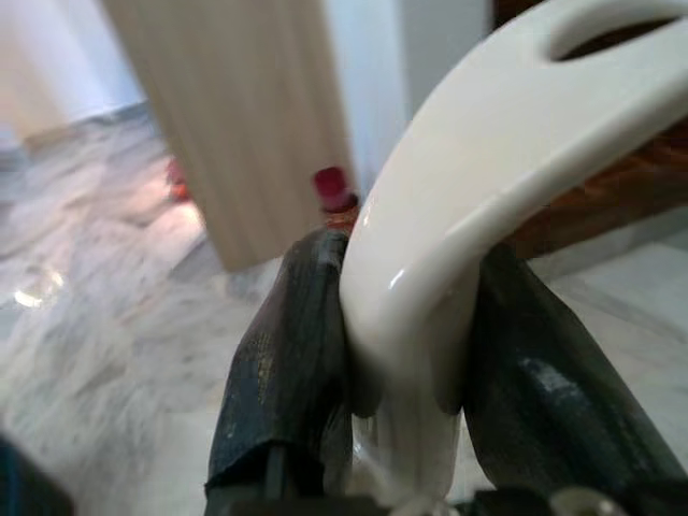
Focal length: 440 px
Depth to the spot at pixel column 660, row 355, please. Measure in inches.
34.9 in
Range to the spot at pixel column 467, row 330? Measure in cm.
6.4 cm
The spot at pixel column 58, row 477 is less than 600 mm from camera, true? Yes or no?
no
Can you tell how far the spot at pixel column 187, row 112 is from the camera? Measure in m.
1.038 m
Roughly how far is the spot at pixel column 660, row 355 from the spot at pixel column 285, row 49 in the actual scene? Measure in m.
1.051 m
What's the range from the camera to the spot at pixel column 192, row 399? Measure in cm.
100.2 cm
